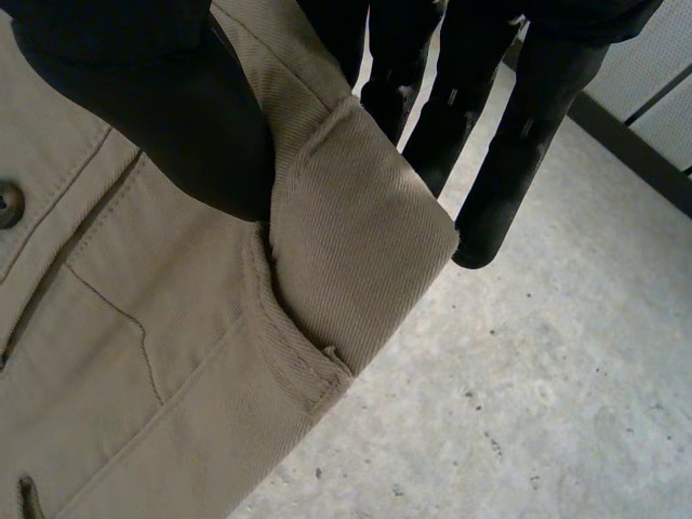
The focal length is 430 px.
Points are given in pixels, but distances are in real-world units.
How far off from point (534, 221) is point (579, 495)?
528 millimetres

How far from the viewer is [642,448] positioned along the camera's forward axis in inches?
28.08

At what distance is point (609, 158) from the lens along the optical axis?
1175 millimetres

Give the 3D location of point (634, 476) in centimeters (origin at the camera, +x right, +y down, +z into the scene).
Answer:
(47.0, 35.5, 68.0)

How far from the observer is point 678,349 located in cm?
86.6

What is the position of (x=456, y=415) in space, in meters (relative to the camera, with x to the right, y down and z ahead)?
(0.170, 0.238, 0.631)

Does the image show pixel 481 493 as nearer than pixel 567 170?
Yes

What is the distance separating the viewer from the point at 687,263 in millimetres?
1043

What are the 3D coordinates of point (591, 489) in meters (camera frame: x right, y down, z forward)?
(0.381, 0.356, 0.643)

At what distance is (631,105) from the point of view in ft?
3.454

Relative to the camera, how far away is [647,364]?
0.815m

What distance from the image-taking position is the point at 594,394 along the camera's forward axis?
73.8cm

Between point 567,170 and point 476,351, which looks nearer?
point 476,351

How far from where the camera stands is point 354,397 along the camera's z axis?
1.945 feet

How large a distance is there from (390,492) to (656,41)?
3.615 feet

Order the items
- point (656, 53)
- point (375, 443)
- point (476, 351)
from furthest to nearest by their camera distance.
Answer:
1. point (656, 53)
2. point (476, 351)
3. point (375, 443)

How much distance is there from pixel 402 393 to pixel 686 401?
596mm

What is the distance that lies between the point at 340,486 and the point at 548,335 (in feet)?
1.543

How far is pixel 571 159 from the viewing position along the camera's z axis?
3.635ft

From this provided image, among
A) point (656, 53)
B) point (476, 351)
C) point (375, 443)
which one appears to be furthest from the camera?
point (656, 53)

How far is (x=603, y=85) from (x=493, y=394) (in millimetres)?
874

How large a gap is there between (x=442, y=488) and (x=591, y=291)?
21.10 inches

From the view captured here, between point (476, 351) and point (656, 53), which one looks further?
point (656, 53)
